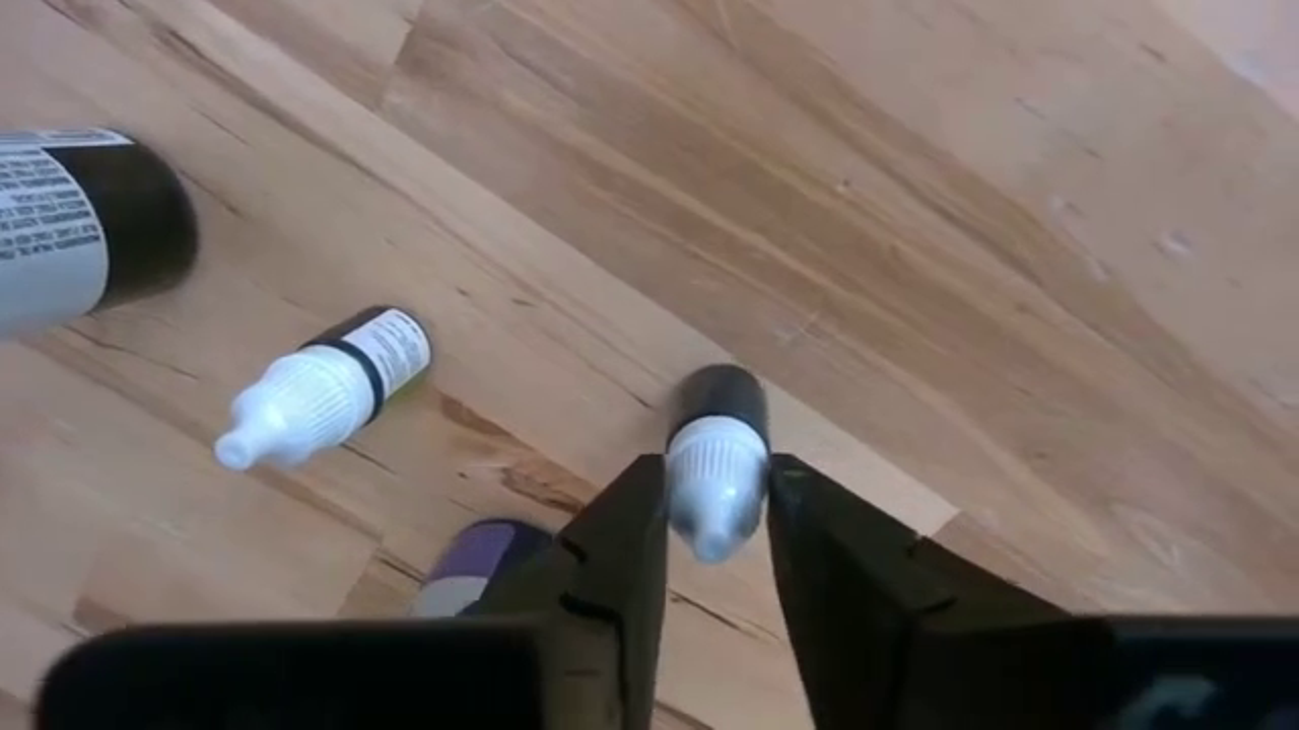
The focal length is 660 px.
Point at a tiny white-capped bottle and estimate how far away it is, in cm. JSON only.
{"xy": [321, 392], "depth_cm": 10.9}
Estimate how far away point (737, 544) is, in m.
0.10
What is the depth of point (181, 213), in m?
0.13
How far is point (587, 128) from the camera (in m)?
0.12
